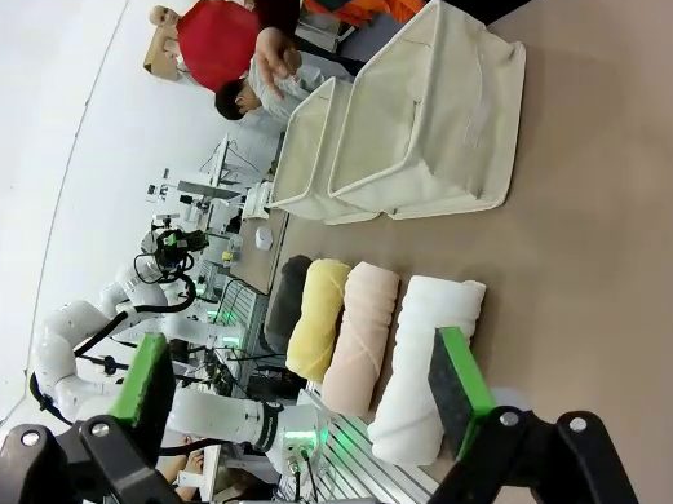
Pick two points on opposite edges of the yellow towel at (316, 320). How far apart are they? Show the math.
True size ≈ 21.3 cm
Edge pixels: (304, 377), (330, 260)
Size in pixels = √((330 - 304)² + (377 - 260)²) = 120 px
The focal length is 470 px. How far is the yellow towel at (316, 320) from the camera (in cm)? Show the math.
Distance from the camera = focal length × true size / size in pixels = 470 × 21.3 / 120 = 83.4 cm
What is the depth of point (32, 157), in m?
4.538
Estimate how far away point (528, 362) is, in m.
0.403
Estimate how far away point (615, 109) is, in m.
0.370
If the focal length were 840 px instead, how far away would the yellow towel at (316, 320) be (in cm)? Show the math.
Distance from the camera = focal length × true size / size in pixels = 840 × 21.3 / 120 = 149.1 cm
